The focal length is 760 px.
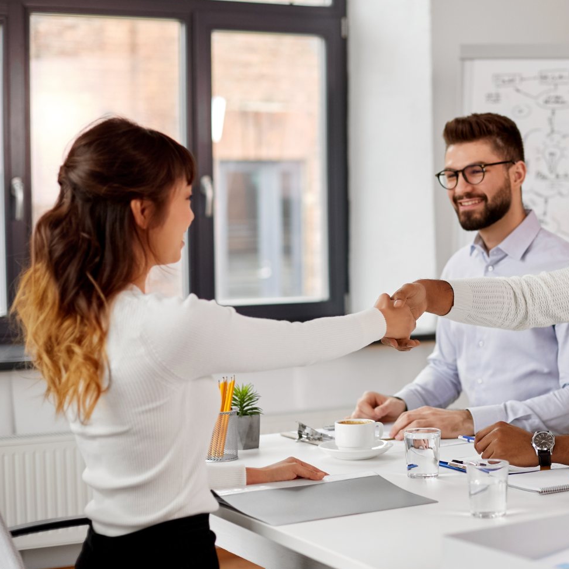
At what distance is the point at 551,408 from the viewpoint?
1946 millimetres

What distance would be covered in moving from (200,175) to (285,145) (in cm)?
45

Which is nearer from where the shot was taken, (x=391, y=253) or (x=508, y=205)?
(x=508, y=205)

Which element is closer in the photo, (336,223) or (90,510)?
(90,510)

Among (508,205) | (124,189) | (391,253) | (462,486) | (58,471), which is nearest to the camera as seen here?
(124,189)

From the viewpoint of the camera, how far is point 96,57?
3.26m

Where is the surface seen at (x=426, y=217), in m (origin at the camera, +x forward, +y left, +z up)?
(3.27, -0.61, 0.29)

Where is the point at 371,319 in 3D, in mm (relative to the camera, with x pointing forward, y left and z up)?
(1405, -161, -66)

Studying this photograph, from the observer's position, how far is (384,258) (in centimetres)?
343

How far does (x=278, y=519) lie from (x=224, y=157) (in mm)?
2420

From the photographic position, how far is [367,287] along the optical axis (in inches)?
138

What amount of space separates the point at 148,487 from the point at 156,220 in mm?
423

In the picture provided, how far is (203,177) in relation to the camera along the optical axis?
3.35 meters

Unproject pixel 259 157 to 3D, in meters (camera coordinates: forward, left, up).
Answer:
(3.50, 0.11, 0.59)

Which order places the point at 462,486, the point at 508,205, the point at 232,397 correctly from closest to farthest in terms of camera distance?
the point at 462,486 < the point at 232,397 < the point at 508,205

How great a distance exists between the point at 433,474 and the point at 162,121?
2.33 m

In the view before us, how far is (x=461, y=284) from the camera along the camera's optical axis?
184 centimetres

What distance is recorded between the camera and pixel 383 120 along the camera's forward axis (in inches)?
134

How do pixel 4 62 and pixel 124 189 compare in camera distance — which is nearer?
pixel 124 189

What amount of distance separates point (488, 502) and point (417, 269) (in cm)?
214

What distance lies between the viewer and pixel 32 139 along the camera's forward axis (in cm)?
321

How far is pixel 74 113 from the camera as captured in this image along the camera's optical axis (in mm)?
3250

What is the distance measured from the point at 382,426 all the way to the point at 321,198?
5.93 feet
